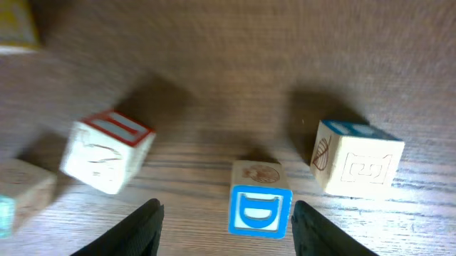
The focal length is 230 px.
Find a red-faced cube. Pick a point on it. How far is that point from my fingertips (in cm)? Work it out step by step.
Where the fingertips would meet: pixel (225, 211), depth ≈ 9.5 cm
Red-faced cube: pixel (110, 142), depth ≈ 11.0 cm
Forward = object depth - fingertip depth = 11.0 - 9.5 = 1.5 cm
Right of the fingertips ≈ -5.5 cm
Down from the fingertips ≈ -2.7 cm
Total distance = sqrt(forward^2 + right^2 + down^2) = sqrt(1.5^2 + (-5.5)^2 + (-2.7)^2) = 6.3 cm
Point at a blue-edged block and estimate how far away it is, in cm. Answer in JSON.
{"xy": [260, 205], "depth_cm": 11.3}
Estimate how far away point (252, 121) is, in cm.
13.4
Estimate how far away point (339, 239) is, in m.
0.06
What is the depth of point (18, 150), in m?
0.15
